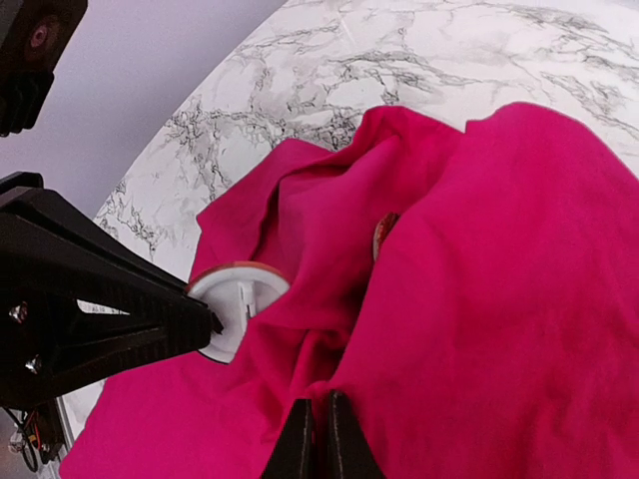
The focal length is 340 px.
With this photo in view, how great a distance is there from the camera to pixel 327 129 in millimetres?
276

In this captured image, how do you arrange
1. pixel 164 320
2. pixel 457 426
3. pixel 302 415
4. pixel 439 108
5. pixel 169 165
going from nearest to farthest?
pixel 302 415 < pixel 164 320 < pixel 457 426 < pixel 439 108 < pixel 169 165

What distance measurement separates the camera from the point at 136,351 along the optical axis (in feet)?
0.33

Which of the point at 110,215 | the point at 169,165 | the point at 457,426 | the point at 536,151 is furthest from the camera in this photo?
the point at 110,215

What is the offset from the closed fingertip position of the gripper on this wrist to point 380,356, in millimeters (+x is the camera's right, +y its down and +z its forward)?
(26, -6, 32)

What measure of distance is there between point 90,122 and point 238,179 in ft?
1.01

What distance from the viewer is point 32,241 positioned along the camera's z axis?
0.08 meters

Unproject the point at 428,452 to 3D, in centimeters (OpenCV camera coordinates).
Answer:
(5.0, 9.2, 12.2)

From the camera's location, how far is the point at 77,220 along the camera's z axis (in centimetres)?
10.0

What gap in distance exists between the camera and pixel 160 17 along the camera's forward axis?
1.335 ft

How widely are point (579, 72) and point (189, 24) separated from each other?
512 millimetres

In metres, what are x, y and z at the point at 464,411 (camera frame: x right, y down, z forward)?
(0.068, 0.077, 0.129)

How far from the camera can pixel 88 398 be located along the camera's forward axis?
282mm

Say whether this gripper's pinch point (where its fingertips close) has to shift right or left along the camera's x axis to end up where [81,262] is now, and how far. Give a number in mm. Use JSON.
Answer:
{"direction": "left", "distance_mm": 68}

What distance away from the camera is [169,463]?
0.20 meters

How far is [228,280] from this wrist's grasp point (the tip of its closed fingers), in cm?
4.9

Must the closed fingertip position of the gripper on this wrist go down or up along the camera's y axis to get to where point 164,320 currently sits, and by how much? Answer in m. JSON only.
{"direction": "up", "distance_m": 0.025}

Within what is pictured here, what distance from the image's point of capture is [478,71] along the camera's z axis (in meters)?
0.23

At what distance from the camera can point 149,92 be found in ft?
1.50

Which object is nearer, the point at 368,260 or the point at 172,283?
the point at 172,283

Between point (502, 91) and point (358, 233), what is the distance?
0.544ft

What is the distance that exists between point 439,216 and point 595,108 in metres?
0.16

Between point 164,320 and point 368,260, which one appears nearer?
point 164,320

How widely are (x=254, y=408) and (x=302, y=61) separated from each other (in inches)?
13.14

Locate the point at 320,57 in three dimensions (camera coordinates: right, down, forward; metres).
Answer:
(0.010, -0.189, 0.329)

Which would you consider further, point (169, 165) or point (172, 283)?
point (169, 165)

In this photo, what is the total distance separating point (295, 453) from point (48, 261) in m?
0.08
